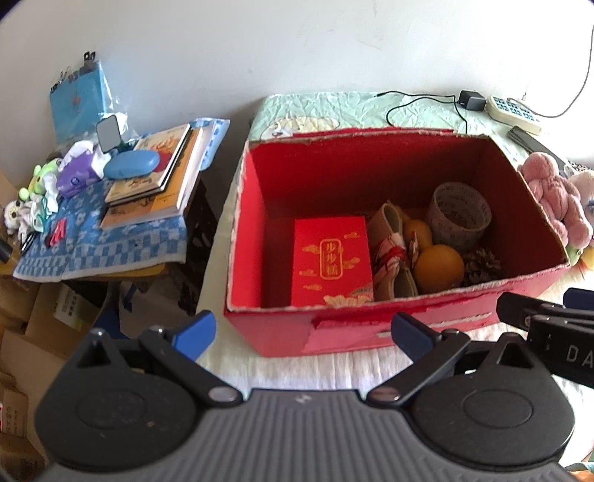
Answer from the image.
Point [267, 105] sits 58 centimetres from the camera.
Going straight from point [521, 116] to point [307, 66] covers 54 centimetres.
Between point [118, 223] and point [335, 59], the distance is 57 centimetres.
